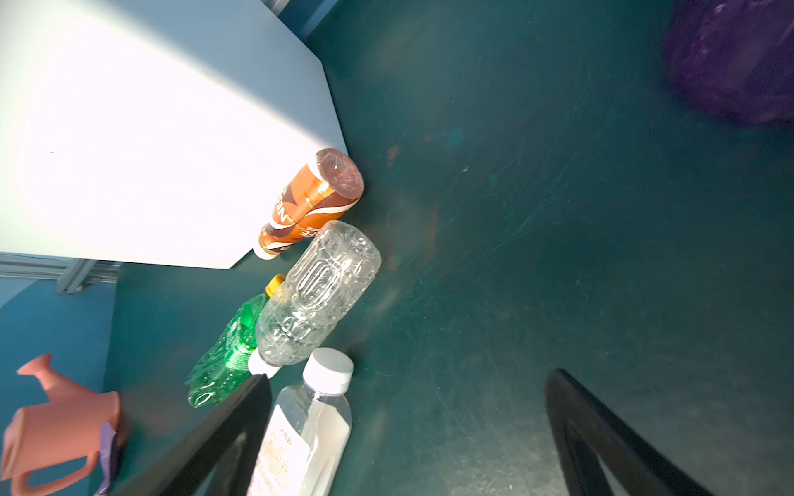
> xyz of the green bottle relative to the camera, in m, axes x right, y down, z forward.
(-0.191, 0.144, 0.297)
